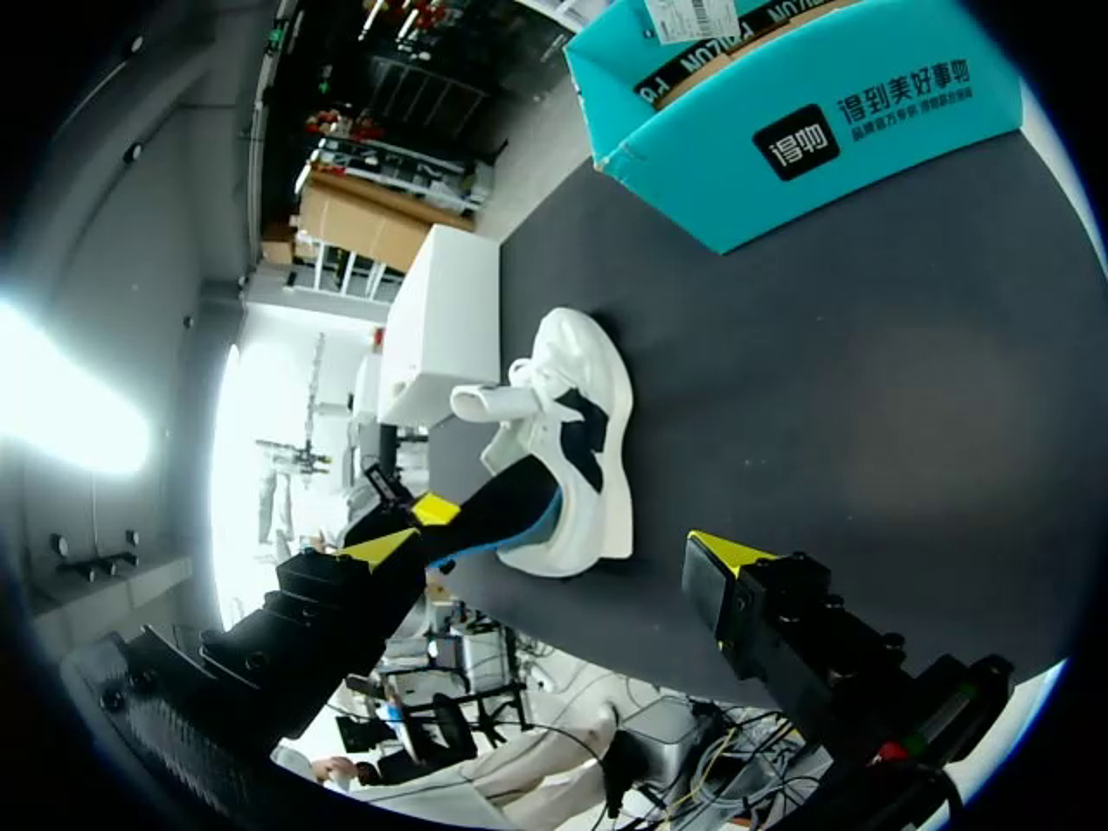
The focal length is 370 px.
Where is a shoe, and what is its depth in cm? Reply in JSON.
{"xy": [575, 376], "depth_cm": 36.7}
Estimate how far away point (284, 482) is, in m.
1.931
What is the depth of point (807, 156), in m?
0.164
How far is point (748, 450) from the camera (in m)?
0.263
